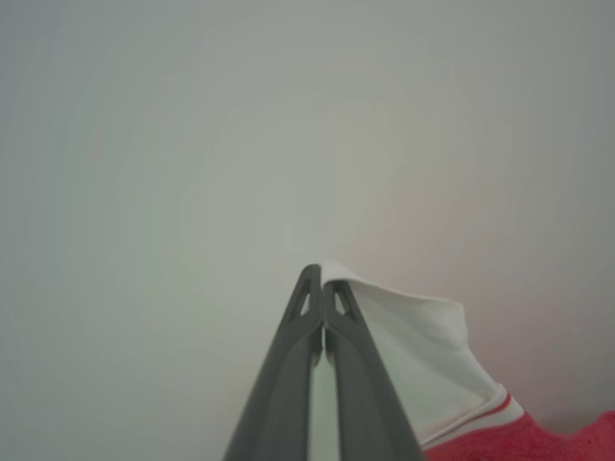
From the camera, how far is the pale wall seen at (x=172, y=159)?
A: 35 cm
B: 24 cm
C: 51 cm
B
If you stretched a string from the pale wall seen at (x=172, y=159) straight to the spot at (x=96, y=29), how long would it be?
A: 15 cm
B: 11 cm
B
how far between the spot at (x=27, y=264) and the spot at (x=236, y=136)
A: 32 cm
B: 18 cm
B
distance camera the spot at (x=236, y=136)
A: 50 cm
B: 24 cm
B
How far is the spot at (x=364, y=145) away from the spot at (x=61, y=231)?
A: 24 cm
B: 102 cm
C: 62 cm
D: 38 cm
A
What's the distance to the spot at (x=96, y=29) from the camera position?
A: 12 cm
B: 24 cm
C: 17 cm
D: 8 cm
B
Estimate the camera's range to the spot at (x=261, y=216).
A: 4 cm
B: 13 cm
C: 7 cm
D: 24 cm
D
